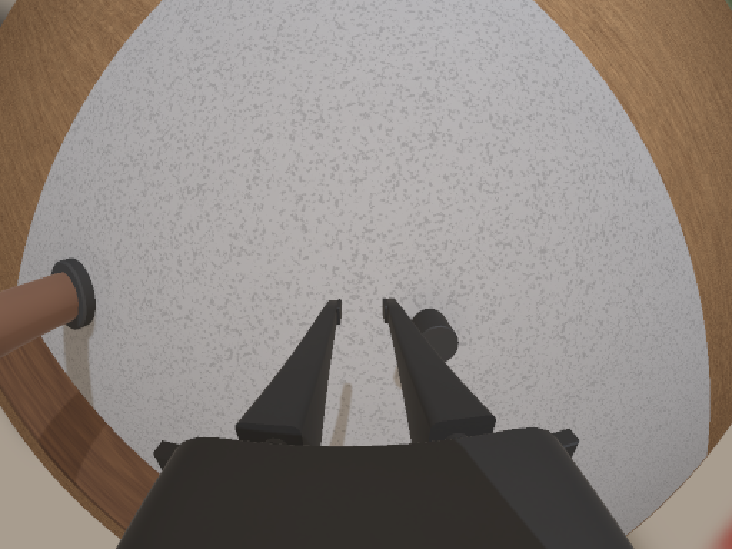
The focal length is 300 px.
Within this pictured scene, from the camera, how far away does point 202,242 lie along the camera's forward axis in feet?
0.824

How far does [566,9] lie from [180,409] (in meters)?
1.844

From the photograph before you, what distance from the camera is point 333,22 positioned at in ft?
0.683

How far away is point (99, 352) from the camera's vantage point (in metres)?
0.282

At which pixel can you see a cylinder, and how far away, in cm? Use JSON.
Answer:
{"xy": [436, 332], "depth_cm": 21.9}

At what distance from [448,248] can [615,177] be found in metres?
0.206

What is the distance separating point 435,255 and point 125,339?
0.356 meters

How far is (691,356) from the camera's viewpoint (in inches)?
10.83

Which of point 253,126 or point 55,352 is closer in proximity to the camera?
point 253,126

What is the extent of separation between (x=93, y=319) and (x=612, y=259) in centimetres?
60.7

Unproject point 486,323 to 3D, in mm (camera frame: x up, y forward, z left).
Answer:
(-45, 263, -111)

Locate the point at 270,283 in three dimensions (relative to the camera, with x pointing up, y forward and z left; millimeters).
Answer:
(-8, 258, 83)

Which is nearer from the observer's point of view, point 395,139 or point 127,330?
point 395,139

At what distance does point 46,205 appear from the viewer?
0.242 m

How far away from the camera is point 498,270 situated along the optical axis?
253 millimetres

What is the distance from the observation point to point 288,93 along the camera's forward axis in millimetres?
224

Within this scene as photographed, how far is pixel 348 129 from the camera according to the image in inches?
9.08
